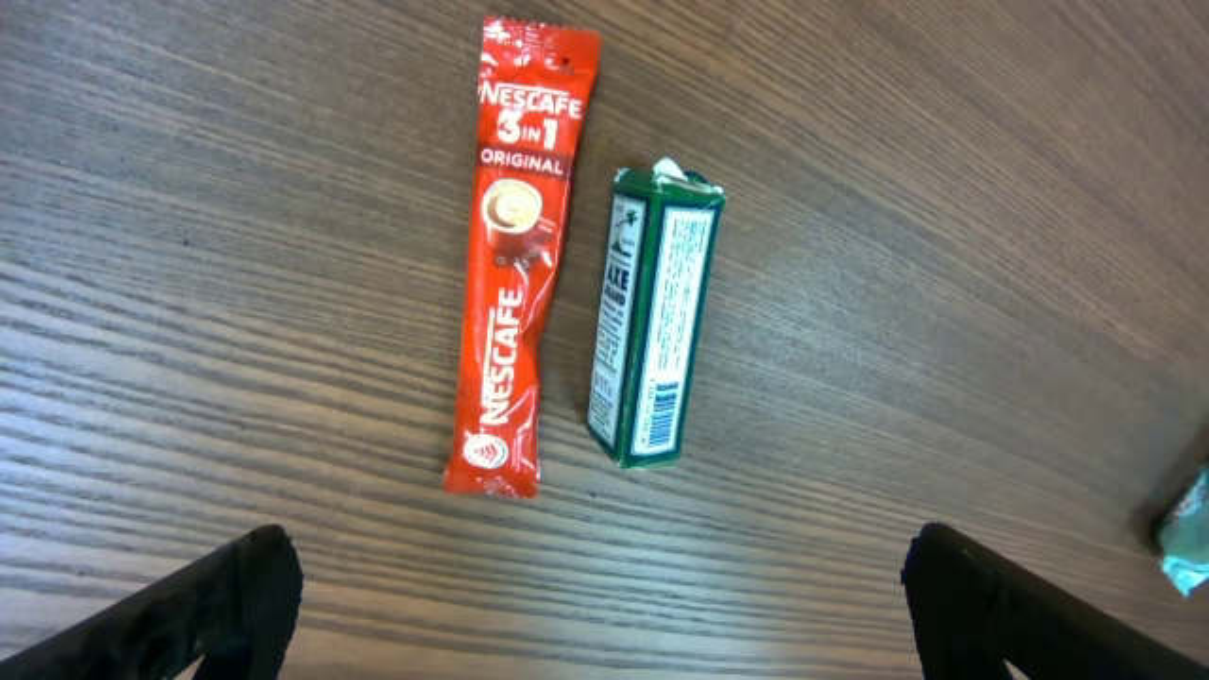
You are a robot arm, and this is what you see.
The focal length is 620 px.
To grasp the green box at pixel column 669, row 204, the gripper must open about 3 centimeters.
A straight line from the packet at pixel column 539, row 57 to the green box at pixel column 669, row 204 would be 6 centimeters long.
